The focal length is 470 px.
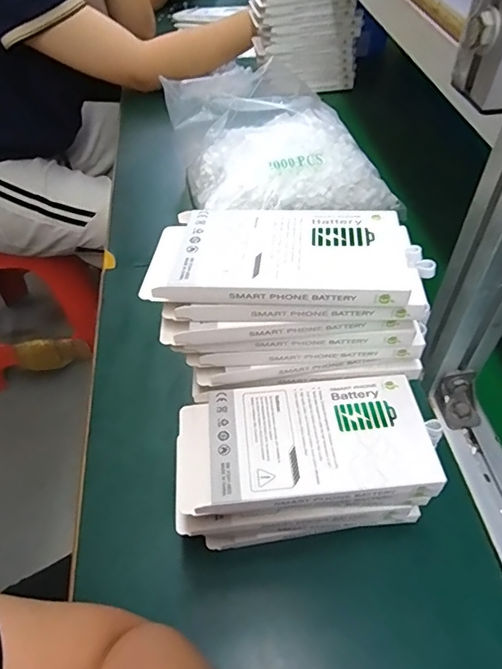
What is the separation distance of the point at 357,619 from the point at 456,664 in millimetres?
64

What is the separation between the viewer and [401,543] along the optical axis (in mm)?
340

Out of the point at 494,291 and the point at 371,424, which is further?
the point at 494,291

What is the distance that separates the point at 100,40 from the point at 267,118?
34.0 cm

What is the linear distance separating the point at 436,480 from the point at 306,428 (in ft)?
0.26

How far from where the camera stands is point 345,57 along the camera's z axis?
29.67 inches

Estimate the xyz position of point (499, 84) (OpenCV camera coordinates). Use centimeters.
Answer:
(11.6, -11.6, 22.0)

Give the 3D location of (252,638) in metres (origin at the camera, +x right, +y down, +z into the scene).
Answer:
(0.001, 0.212, 0.330)

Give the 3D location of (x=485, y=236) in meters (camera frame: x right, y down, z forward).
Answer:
(0.151, -0.063, 0.304)

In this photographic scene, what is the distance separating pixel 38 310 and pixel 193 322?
132.7 cm

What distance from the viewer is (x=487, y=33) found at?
21.3cm

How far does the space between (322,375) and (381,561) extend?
0.14m

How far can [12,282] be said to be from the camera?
1440mm

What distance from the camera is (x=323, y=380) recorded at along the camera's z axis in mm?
320

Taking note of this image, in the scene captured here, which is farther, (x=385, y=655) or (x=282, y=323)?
(x=385, y=655)

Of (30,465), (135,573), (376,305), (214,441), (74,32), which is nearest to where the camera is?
(376,305)

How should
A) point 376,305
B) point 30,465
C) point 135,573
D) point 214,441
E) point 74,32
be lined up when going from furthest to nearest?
point 30,465, point 74,32, point 135,573, point 214,441, point 376,305

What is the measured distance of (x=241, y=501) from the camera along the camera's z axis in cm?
26.5

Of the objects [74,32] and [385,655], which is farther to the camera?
[74,32]

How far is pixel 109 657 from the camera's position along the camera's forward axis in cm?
22.1

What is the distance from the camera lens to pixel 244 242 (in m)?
0.29

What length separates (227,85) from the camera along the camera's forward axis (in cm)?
63.1

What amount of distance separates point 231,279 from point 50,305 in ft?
4.38
